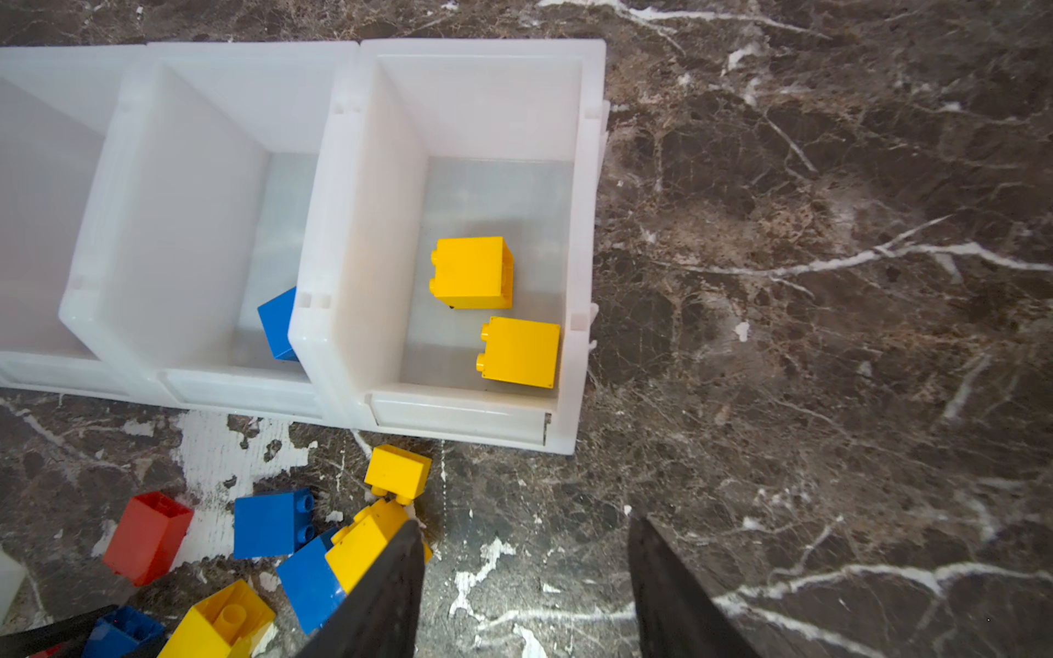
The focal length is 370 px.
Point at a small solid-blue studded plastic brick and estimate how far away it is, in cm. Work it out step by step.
Location: (272, 517)
Edge pixels: (234, 526), (311, 520)
Span in the image = √((311 - 234)² + (526 - 520)²) = 77 px
True span ≈ 4.3 cm
Distance from the camera = focal length × true span / span in the image = 370 × 4.3 / 77 = 20.7 cm
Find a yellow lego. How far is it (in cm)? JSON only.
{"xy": [225, 624], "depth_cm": 20.1}
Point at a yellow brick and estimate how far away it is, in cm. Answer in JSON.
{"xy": [517, 359], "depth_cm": 19.6}
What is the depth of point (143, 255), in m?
0.19
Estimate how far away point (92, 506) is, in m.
0.25
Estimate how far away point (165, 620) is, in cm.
23.0
